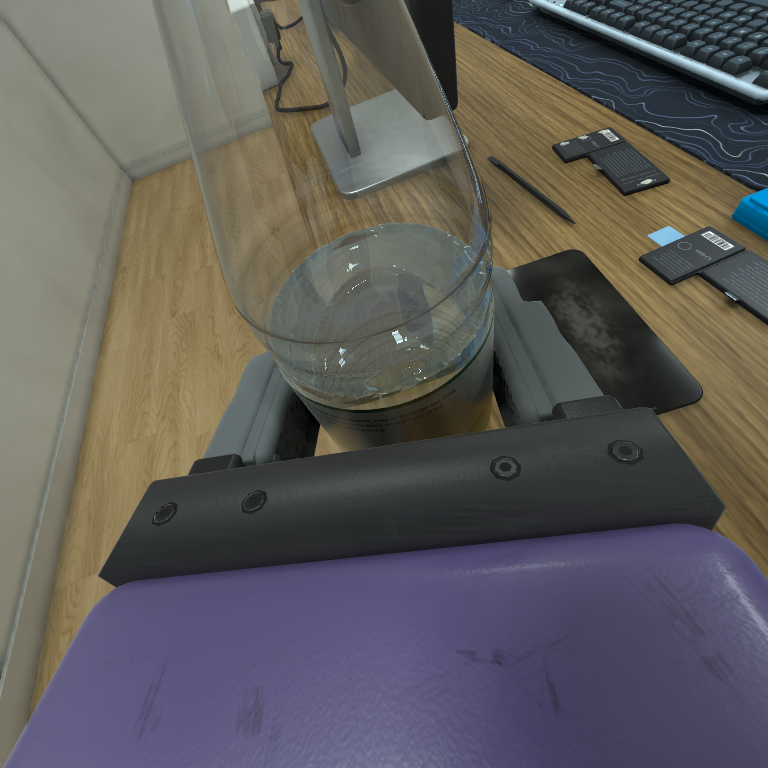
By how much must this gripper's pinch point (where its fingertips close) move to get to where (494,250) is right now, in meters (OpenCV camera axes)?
(0.094, -0.094, 0.187)

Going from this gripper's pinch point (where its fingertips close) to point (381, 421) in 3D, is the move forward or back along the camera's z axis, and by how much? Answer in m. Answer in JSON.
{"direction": "back", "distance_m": 0.059}

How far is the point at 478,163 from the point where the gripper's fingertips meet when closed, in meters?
0.356

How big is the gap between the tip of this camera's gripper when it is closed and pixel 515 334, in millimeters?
59

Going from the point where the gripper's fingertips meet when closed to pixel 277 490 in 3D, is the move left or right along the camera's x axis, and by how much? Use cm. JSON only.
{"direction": "left", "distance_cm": 2.3}

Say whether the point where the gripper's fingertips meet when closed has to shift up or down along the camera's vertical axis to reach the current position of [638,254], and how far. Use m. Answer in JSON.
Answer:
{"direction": "up", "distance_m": 0.077}

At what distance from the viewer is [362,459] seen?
0.069m

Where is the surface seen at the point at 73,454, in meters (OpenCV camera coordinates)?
(-1.067, 0.242, 1.307)

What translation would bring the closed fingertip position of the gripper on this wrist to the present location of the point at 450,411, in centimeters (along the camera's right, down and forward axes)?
(1.3, 3.2, -5.3)

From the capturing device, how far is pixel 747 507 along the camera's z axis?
0.646ft

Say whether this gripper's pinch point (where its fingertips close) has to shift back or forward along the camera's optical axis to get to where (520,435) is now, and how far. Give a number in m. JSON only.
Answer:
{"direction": "back", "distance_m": 0.087}

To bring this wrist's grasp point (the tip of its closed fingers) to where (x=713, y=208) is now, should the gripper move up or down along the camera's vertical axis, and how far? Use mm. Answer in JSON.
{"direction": "up", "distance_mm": 117}

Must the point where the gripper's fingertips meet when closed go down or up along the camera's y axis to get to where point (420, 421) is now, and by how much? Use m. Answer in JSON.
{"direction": "down", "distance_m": 0.035}

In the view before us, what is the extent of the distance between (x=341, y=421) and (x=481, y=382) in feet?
0.128

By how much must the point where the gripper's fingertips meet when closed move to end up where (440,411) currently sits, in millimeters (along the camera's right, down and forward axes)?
(10, 32, -56)

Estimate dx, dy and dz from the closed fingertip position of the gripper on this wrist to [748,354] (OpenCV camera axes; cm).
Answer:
(22.5, 0.7, 8.8)

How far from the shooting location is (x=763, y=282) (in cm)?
25.8

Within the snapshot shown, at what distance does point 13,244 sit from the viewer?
55.55 inches
